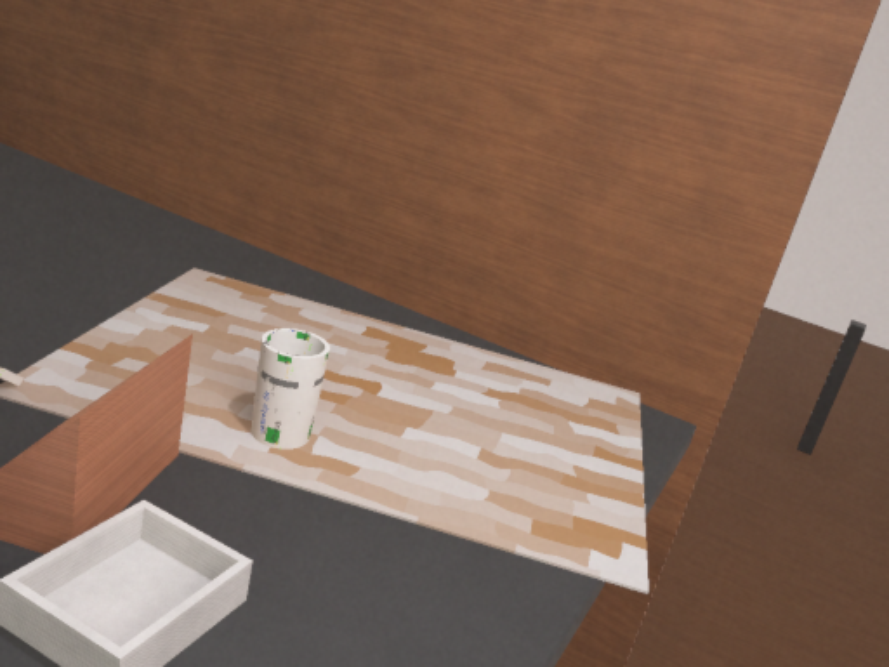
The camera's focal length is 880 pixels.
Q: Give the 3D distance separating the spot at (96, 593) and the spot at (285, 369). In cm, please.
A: 22
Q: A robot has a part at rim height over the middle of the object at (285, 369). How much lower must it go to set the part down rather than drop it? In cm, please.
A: 8
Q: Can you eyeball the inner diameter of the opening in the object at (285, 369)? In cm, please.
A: 5
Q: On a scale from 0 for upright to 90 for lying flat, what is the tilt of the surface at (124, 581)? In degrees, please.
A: 90
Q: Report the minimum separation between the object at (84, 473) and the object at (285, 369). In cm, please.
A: 6
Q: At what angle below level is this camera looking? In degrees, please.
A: 22
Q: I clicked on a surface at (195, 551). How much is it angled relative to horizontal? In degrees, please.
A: 90
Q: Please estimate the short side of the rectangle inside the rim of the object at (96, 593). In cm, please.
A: 8
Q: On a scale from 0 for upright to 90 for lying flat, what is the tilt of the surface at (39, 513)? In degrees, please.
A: 0
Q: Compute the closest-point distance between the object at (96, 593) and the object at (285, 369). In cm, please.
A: 15
